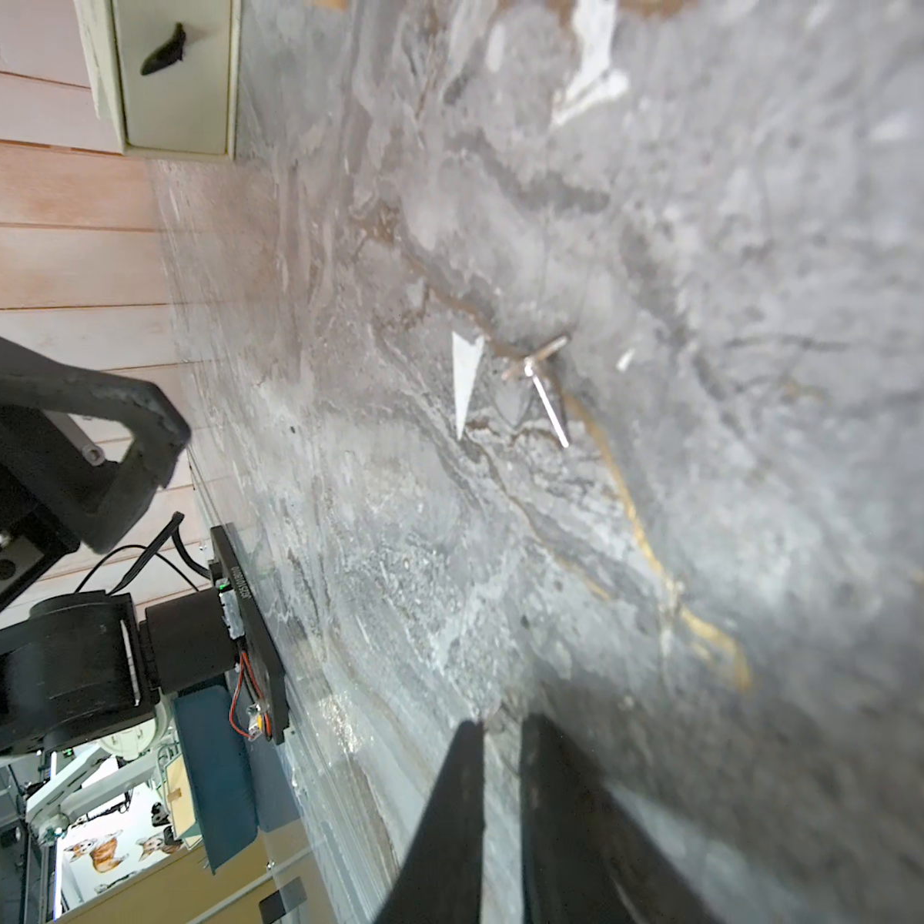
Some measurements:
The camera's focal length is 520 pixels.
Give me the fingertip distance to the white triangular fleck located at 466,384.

roughly 6 cm

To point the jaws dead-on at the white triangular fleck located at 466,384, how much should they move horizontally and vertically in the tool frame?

left 1 cm; up 6 cm

